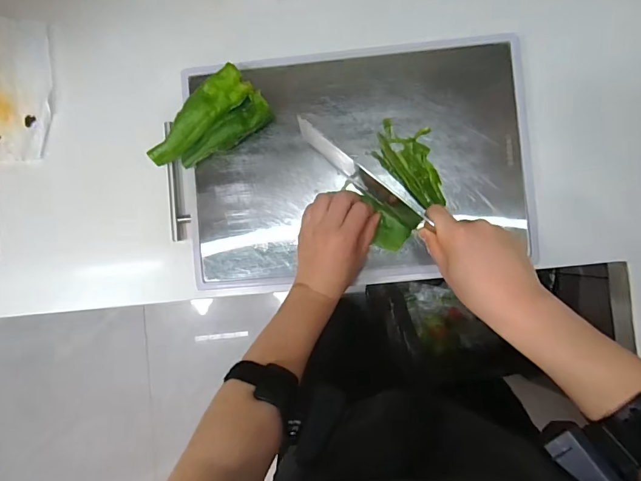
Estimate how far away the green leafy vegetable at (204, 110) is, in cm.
50.6
